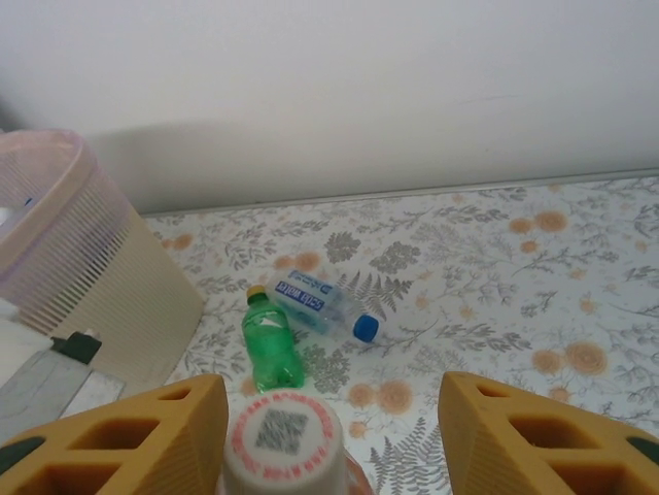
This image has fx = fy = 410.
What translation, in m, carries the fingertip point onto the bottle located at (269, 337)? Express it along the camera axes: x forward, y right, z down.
(0.413, -0.077, 0.079)

